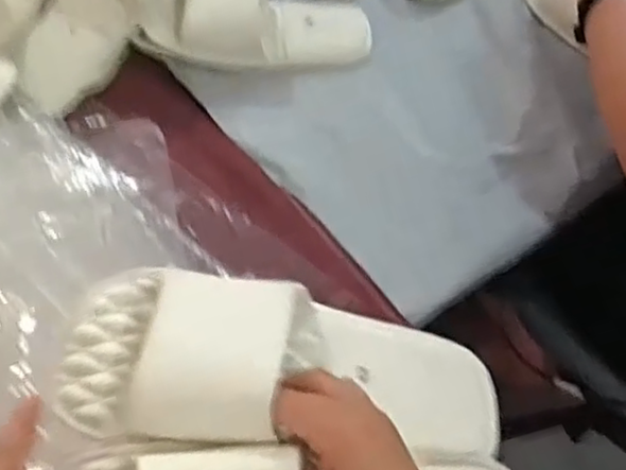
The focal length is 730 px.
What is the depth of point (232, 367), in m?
0.410
